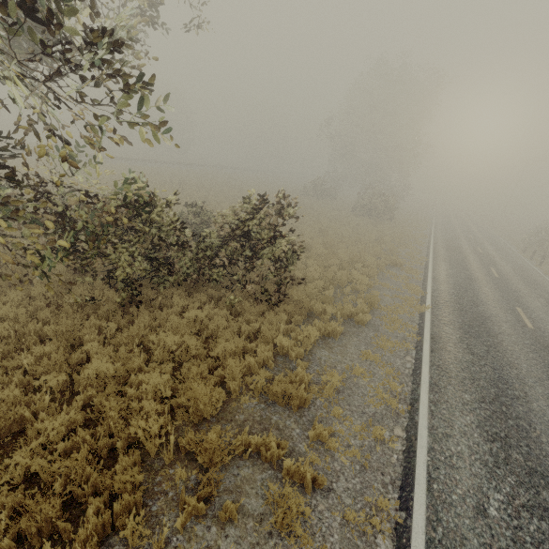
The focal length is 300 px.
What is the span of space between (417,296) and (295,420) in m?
9.75

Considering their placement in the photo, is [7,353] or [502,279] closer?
[7,353]

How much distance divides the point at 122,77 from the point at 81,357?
553 centimetres

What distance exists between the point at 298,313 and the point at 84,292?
634cm

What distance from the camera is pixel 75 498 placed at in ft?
13.9

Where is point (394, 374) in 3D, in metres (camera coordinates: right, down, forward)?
(3.11, 2.60, 7.95)

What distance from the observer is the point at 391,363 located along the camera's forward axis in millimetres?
8258

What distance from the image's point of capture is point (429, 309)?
12.0 meters

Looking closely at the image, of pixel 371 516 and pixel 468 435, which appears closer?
pixel 371 516

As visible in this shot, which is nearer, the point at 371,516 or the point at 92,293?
the point at 371,516

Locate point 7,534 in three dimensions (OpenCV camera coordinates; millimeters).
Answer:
(-3242, 3140, 3645)

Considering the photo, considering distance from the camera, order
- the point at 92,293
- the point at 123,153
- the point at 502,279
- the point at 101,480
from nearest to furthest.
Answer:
the point at 101,480
the point at 92,293
the point at 502,279
the point at 123,153

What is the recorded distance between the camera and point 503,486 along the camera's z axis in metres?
5.28

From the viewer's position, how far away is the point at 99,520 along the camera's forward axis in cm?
400

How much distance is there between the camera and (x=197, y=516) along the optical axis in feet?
13.7

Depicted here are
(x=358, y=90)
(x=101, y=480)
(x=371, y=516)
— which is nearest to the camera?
(x=101, y=480)

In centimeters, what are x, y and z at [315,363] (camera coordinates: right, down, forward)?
(104, 226, 775)

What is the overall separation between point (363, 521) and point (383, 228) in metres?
25.1

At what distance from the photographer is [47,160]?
5820mm

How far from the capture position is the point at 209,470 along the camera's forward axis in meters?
4.42

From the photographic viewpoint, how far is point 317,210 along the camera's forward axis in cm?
2884
